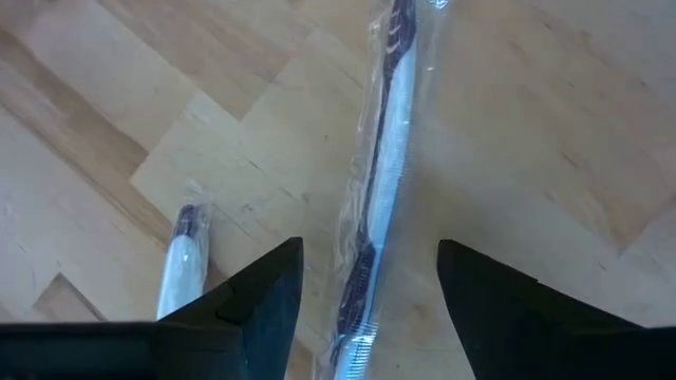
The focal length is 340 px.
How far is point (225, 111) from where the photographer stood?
0.11 metres

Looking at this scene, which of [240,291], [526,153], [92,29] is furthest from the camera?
[92,29]

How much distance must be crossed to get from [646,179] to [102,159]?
0.17 m

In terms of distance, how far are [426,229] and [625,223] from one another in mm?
55

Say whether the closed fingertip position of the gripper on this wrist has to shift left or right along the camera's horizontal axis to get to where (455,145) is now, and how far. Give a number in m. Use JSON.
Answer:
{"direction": "right", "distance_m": 0.024}

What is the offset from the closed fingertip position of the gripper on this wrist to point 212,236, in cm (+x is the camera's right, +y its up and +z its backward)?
(-5.2, 0.5, -0.1)

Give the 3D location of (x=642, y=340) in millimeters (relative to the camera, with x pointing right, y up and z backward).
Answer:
(38, -18, -42)

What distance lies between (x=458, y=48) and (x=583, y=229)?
0.06 meters

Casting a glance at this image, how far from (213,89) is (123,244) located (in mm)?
61

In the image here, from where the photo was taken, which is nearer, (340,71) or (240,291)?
(240,291)

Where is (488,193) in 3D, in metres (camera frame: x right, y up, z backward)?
(0.043, 0.000, -0.100)

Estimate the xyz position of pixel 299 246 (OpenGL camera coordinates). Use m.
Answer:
(-0.012, -0.016, -0.101)

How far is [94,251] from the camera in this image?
0.12 m

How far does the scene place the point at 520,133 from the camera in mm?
99

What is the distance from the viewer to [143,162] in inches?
4.53

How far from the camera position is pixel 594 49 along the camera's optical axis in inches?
3.83

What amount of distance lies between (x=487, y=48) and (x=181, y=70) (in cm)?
9.8

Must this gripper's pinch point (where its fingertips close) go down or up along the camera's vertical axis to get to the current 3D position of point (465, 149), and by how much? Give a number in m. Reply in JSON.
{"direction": "up", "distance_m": 0.032}

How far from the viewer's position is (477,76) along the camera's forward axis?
0.332 ft

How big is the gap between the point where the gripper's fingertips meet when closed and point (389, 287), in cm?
1.2

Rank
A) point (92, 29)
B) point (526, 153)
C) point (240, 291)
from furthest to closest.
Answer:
point (92, 29)
point (526, 153)
point (240, 291)

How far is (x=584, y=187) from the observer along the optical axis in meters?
0.10

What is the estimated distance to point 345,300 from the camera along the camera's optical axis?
0.10 meters

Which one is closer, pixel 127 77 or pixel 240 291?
pixel 240 291

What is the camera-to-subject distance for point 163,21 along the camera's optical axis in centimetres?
11.6

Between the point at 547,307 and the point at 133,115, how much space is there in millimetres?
131

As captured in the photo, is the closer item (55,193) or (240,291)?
(240,291)
